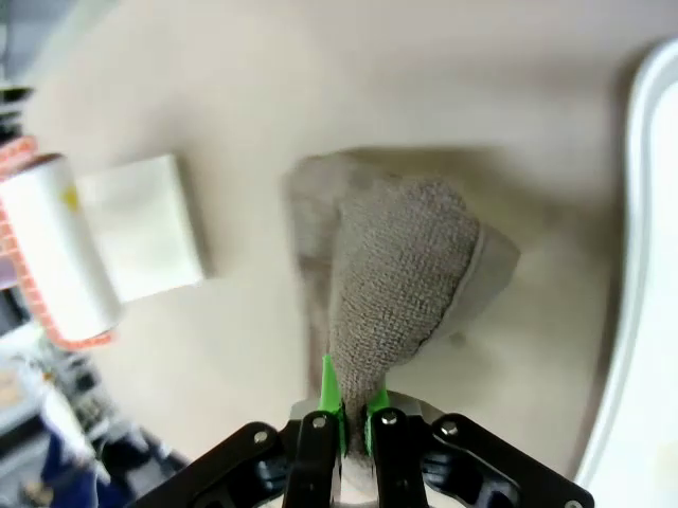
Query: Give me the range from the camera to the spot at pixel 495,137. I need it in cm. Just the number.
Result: 16.1
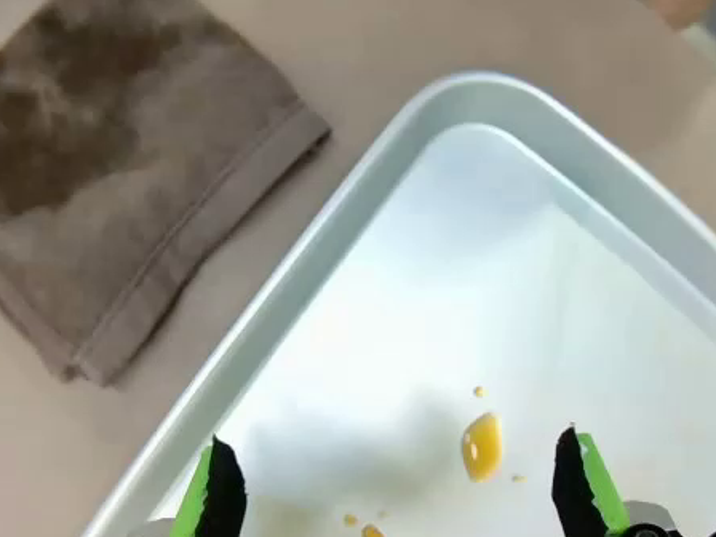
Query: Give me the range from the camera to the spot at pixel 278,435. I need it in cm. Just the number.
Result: 23.9
